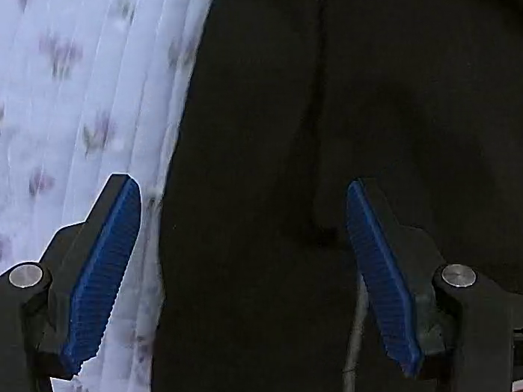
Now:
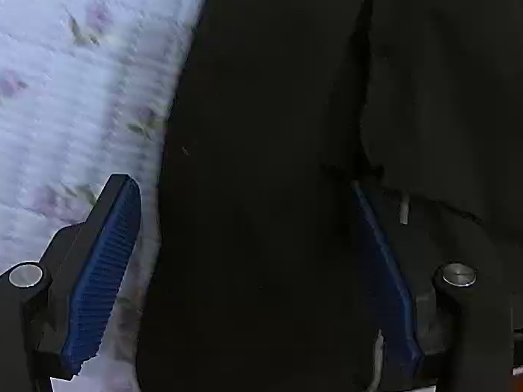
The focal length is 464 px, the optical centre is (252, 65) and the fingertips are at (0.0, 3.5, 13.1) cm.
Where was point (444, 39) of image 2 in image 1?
[397, 109]
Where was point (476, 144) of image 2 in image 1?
[434, 193]
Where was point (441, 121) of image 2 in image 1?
[398, 179]
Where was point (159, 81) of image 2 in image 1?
[156, 171]
